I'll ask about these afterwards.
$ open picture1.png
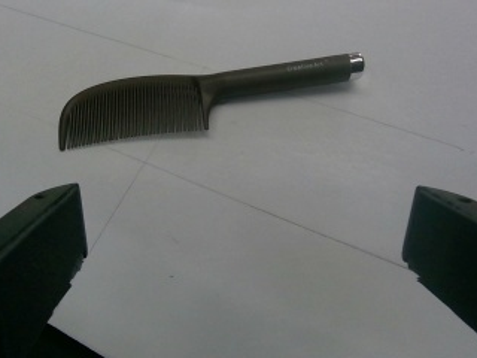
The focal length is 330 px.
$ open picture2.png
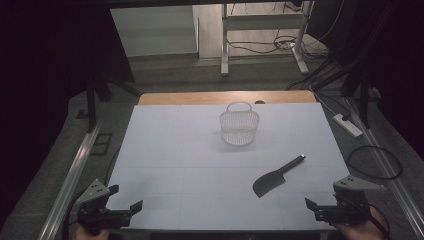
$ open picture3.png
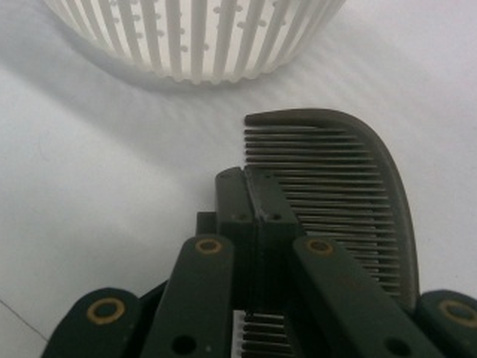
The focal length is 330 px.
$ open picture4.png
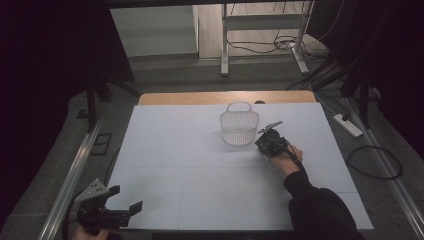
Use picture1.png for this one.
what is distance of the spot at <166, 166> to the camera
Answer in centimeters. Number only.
21

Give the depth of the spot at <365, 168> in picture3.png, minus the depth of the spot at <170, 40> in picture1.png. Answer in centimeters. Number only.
-17

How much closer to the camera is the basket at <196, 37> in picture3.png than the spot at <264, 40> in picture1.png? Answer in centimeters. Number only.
18

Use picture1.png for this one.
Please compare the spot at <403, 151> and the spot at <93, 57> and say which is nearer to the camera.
spot at <403, 151>

